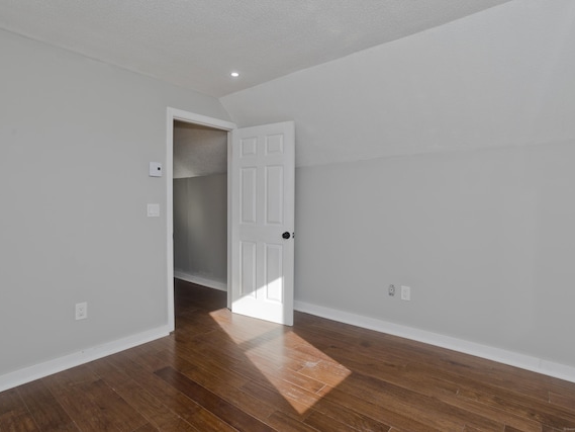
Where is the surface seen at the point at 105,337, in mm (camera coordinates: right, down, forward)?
(-1464, 974, 2639)

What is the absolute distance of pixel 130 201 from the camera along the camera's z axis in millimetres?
2790

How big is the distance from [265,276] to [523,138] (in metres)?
2.48

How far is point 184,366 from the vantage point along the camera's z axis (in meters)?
2.44

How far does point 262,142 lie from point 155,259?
5.05 feet

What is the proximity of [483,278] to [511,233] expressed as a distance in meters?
0.41

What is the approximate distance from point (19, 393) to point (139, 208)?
1484mm

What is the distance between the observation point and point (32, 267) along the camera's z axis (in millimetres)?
2259

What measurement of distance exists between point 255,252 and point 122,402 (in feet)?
5.93

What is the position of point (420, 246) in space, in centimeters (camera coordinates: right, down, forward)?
(118, 27, 299)

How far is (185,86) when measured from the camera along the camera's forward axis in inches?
123

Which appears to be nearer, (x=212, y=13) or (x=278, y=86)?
(x=212, y=13)

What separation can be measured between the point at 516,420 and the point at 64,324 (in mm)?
2989

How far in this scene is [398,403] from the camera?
80.6 inches

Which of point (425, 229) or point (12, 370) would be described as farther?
point (425, 229)

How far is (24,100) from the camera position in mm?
2208

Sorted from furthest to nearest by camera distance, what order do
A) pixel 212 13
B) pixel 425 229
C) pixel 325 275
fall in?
pixel 325 275 → pixel 425 229 → pixel 212 13

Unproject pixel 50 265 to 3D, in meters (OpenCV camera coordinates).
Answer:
(-1.70, 0.35, 2.34)

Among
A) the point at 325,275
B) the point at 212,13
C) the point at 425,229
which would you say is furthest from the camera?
the point at 325,275

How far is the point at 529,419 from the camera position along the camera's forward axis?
1.92m

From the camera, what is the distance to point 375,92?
271 centimetres

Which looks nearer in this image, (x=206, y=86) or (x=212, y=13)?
(x=212, y=13)

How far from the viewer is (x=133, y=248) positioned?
282cm
